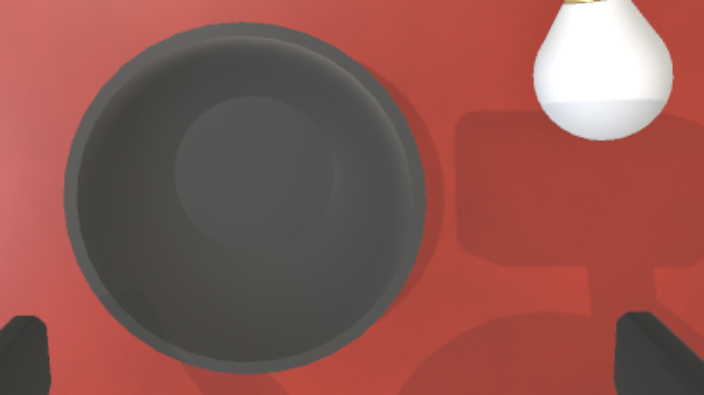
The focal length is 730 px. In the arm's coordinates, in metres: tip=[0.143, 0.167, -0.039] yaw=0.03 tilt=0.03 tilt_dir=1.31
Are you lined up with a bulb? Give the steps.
Bulb: pixel (600, 53)
Going straight down, the gripper lands at: (325, 259)
Offset right in the image ≈ 0.061 m
Offset up in the image ≈ 0.053 m
Image right, in the arm's axes = (cos(yaw), sin(yaw)) = (cos(0.03), sin(0.03)) = (1.000, 0.030)
Image up, in the arm's axes = (-sin(yaw), cos(yaw)) = (-0.030, 1.000)
Move = offset right × image right + offset up × image up = 0.061 × (1.000, 0.030) + 0.053 × (-0.030, 1.000) = (0.059, 0.055) m
Goal = tip + move = (0.143, 0.167) + (0.059, 0.055) = (0.202, 0.222) m
Length of the move = √(0.059² + 0.055²) = 0.081 m
Lined up (within 0.02 m)? 0.081 ≥ 0.02, so no
